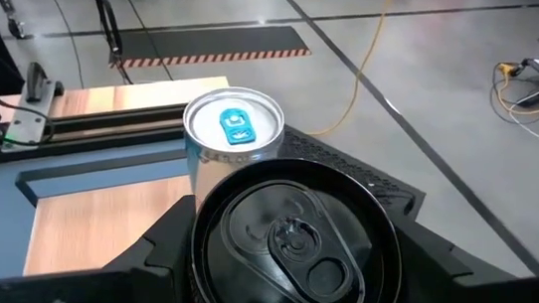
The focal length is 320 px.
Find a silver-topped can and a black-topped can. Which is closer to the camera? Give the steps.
Silver-topped can: pixel (233, 118), depth ≈ 16.2 cm
Black-topped can: pixel (296, 265), depth ≈ 7.8 cm
Depths: 7.8 < 16.2
Closer: black-topped can
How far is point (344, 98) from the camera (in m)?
2.18
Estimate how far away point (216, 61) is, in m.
2.39
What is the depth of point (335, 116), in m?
2.03
